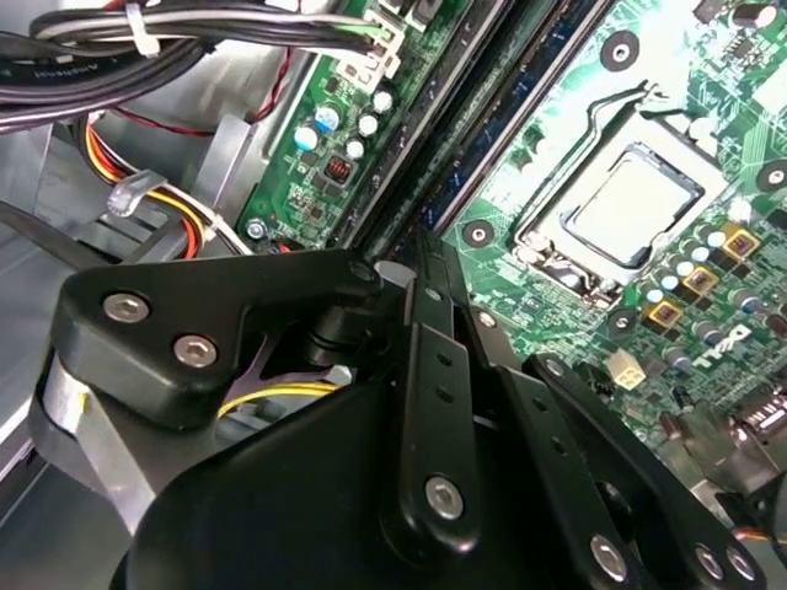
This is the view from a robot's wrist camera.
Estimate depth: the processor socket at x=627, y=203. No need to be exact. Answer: 17 centimeters
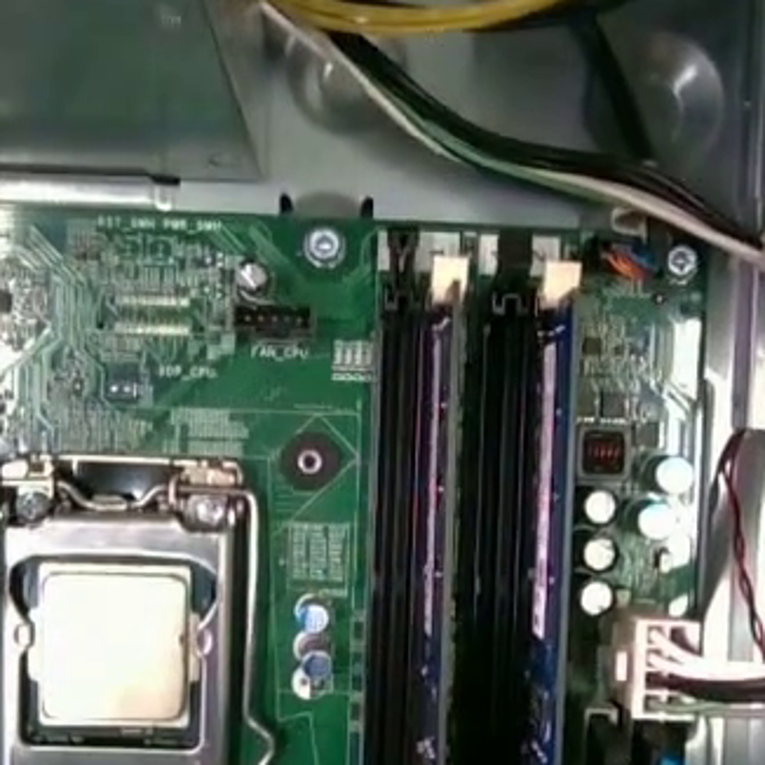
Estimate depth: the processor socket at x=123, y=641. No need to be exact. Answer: 19 centimeters
